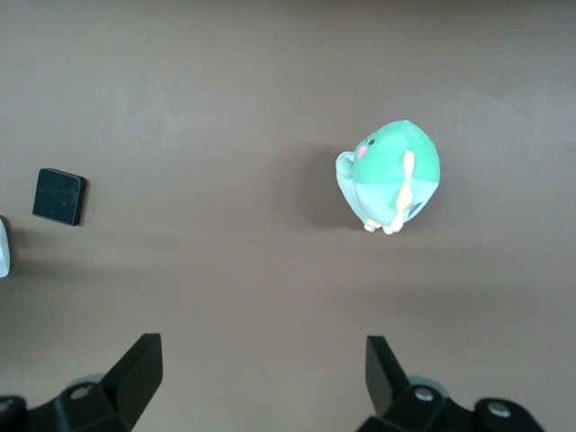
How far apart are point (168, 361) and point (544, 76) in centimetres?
78.6

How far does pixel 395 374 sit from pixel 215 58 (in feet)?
1.82

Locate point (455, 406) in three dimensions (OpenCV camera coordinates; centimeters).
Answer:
(5.1, 5.9, 10.7)

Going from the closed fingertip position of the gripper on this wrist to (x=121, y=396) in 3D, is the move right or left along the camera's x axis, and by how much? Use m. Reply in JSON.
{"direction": "left", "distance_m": 0.045}

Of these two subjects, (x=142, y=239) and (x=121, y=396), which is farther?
(x=142, y=239)

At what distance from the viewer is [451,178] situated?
1.854 ft

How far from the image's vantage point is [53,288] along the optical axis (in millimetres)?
615

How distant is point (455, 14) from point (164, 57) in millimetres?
461

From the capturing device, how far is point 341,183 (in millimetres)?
519

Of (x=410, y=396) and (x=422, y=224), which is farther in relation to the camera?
(x=422, y=224)

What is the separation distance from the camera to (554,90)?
54.0 centimetres

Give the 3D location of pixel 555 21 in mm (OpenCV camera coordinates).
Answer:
(404, -299, 527)

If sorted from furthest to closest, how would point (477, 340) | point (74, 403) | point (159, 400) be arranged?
point (159, 400), point (477, 340), point (74, 403)

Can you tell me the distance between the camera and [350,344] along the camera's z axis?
609 mm

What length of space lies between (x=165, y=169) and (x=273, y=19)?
29.6 cm

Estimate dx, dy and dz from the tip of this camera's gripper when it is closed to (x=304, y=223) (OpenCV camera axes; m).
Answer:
(0.035, -0.049, 0.420)

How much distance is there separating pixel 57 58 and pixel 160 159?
23.0 centimetres

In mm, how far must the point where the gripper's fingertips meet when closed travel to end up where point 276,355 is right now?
490

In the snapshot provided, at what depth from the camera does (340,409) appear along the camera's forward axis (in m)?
0.63

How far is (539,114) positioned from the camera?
546mm

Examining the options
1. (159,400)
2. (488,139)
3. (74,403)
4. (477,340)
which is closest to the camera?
(74,403)

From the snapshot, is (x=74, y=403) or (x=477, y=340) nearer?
(x=74, y=403)

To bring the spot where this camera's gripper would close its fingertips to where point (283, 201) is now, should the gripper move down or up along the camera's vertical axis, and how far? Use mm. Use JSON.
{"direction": "up", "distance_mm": 87}

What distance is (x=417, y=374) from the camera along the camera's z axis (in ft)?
2.00

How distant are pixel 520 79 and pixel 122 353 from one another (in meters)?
0.81

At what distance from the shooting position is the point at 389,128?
412 mm

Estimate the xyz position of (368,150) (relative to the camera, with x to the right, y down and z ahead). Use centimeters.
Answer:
(9.3, -7.9, 41.5)
